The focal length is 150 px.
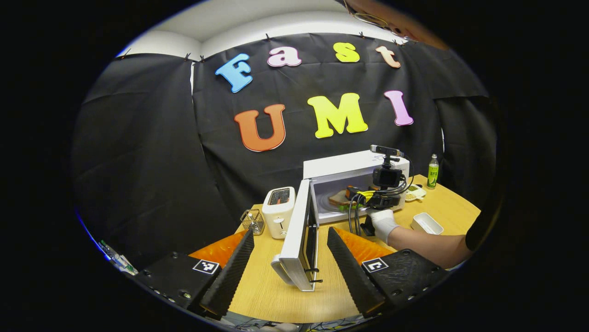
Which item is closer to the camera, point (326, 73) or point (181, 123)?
point (181, 123)

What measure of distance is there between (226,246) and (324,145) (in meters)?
0.779

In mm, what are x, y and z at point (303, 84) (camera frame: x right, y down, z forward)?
(63, -556, 731)

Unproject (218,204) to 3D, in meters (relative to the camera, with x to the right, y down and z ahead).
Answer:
(-0.470, 0.261, 0.818)

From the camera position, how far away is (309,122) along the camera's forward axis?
2.567 ft

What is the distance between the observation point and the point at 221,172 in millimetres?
831

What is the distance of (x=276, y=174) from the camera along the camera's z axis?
0.838 meters

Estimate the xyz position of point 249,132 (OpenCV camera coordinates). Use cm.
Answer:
(-25.0, -23.1, 78.4)

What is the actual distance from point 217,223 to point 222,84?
100.1 centimetres

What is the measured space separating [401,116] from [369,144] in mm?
347

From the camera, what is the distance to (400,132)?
0.735m

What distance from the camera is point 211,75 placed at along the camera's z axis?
68.1 cm

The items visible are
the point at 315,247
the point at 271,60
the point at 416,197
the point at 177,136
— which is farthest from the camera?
the point at 271,60

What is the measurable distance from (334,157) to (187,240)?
934 mm

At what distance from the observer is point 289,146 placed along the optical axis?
807 millimetres

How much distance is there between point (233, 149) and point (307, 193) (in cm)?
60.9

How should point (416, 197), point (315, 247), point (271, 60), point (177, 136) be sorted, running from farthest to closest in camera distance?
point (271, 60) > point (177, 136) > point (416, 197) > point (315, 247)

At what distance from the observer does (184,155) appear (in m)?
0.649

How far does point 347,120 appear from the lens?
77.3 cm

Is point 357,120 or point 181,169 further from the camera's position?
point 357,120

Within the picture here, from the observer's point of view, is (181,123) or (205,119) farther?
(205,119)

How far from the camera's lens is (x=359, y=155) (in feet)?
2.023

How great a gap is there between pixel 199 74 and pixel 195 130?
0.500m
